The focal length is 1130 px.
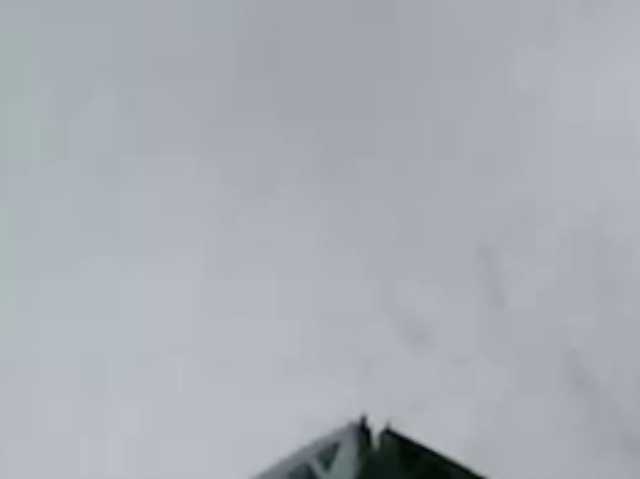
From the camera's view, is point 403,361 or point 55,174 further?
point 55,174

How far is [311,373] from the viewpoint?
0.784 ft

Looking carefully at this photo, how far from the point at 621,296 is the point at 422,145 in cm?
6.6

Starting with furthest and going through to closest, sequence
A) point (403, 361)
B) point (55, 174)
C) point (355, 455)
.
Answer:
1. point (55, 174)
2. point (403, 361)
3. point (355, 455)

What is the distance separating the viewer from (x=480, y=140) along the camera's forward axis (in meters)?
0.259

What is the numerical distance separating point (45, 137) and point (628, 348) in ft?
0.601

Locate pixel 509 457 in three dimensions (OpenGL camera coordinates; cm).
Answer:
(3.6, -4.1, -21.0)

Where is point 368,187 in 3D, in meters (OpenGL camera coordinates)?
(0.011, 0.012, -0.264)

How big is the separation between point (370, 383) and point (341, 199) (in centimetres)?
5.2

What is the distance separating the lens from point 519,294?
22.9cm

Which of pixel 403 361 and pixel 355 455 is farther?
pixel 403 361

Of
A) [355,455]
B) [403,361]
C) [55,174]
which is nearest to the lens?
[355,455]

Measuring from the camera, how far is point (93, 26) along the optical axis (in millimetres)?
350

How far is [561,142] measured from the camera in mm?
248

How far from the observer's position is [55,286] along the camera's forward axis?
28.5 cm

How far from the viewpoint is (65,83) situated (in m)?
0.337

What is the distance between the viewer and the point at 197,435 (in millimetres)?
241

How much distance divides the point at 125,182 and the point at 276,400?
0.089 m

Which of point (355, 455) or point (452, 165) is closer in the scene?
point (355, 455)

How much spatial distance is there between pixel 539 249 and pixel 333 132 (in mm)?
68

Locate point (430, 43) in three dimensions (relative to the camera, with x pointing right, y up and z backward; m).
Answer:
(0.028, 0.050, -0.284)

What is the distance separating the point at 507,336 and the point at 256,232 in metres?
0.072

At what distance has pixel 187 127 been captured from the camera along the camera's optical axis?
0.993 ft
